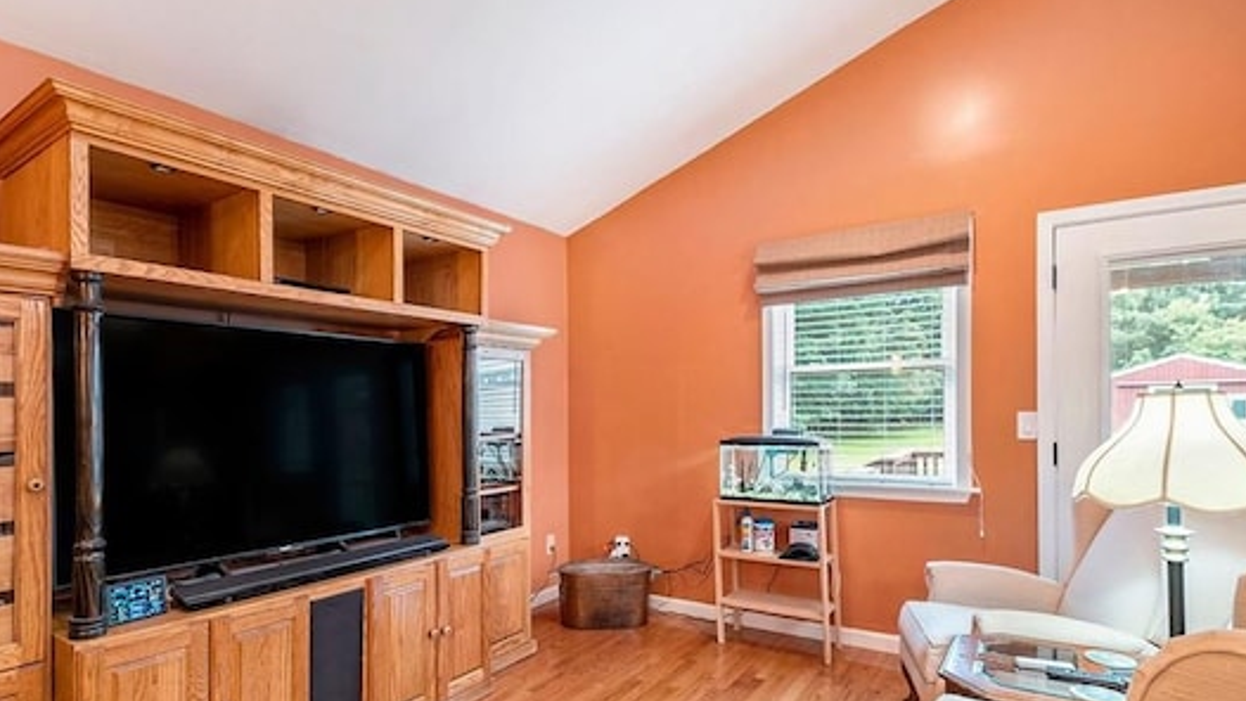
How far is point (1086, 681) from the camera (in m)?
1.881
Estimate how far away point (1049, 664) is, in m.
2.002
